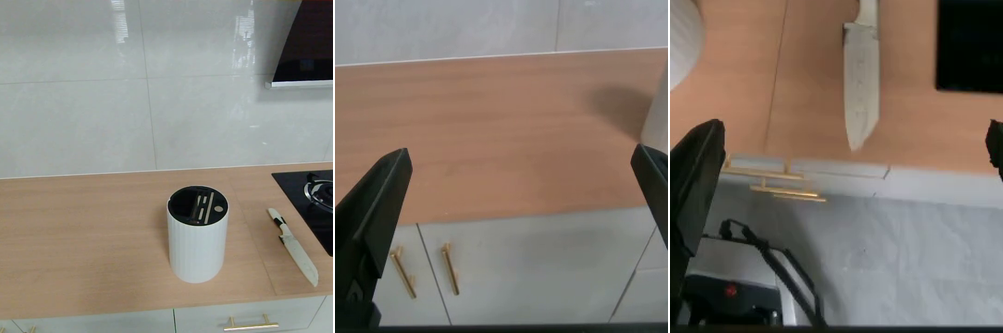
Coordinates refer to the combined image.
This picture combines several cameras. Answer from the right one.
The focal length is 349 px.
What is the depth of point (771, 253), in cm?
103.9
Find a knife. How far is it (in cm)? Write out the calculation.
Position in the image: (860, 76)
Edge pixels: (844, 49), (879, 48)
Span in the image = sqrt((879 - 844)^2 + (49 - 48)^2) = 35 px
Real span: about 4.3 cm
Distance = focal length * real span / span in the image = 349 * 4.3 / 35 = 42.9 cm
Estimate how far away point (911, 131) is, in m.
0.407
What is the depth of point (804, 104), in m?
0.424
